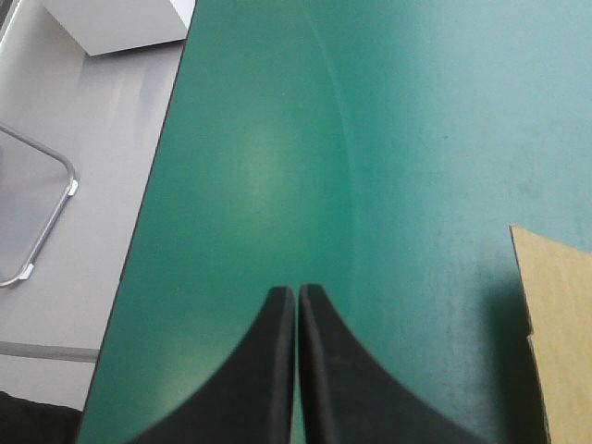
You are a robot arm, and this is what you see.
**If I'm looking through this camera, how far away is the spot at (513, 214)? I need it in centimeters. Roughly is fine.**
32 centimeters

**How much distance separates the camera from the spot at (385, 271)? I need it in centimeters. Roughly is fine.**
32 centimeters

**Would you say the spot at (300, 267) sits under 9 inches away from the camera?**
no

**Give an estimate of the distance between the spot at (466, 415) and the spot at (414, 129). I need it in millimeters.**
199 millimeters

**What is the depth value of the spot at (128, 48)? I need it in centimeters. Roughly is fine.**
139 centimeters

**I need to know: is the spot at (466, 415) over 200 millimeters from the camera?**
yes

